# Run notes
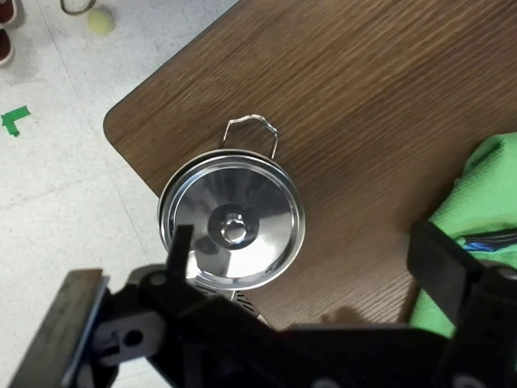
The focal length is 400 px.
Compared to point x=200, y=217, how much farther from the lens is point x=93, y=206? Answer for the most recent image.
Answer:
73.4 cm
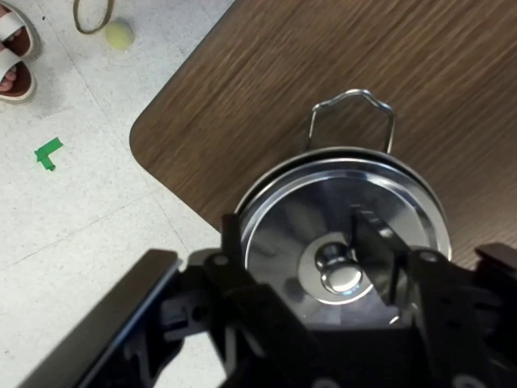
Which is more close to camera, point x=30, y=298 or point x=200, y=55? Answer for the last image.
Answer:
Point x=200, y=55
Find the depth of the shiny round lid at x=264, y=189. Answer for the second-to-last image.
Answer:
24.0 cm
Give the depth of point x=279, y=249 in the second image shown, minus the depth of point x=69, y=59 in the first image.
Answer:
-71.1 cm
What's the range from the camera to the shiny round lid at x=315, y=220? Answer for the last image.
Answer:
16.9 cm
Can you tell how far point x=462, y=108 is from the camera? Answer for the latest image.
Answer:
18.8 cm
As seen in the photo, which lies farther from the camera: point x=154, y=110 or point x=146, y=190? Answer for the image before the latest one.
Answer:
Point x=146, y=190
